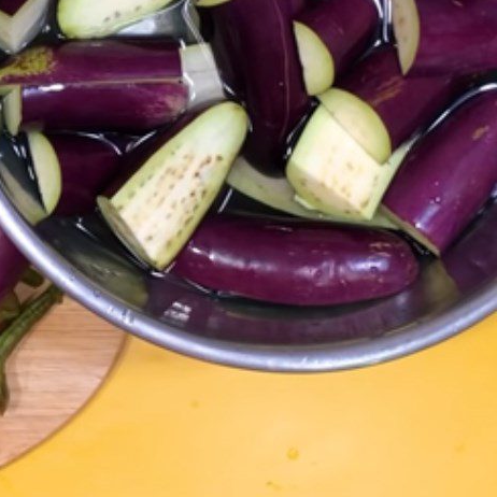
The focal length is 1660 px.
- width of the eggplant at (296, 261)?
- Roughly 4.1 centimeters
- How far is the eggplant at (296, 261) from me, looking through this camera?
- Roughly 80.4 centimeters
